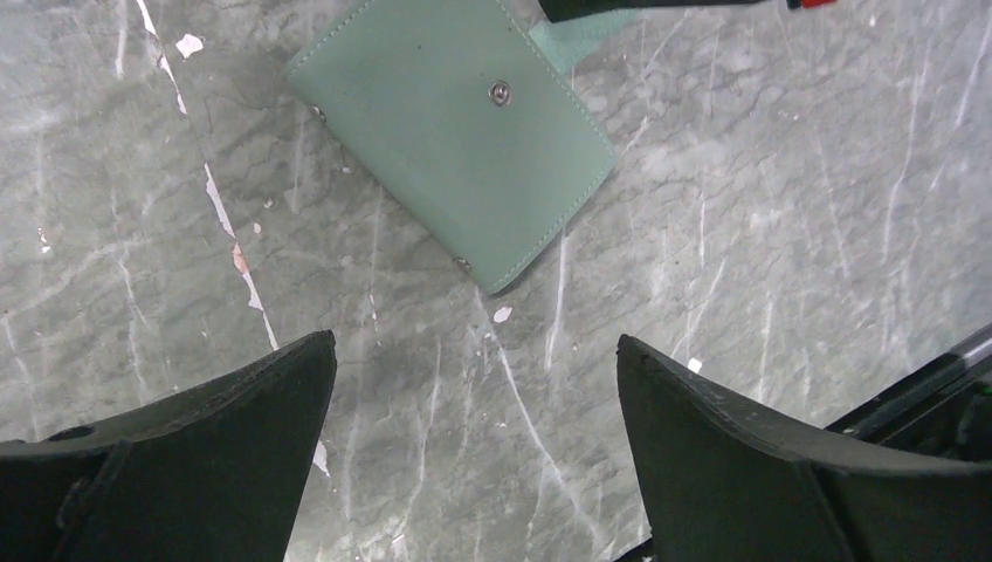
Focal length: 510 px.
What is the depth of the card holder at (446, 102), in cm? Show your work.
Actual size: about 7.7 cm
Opposite edges: (385, 186), (533, 43)
Size in pixels = sqrt((533 - 385)^2 + (186 - 43)^2) = 206 px
Distance = focal length * actual size / size in pixels = 510 * 7.7 / 206 = 19.1 cm
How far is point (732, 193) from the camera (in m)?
0.248
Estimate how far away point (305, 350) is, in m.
0.127
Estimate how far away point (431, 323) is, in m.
0.197
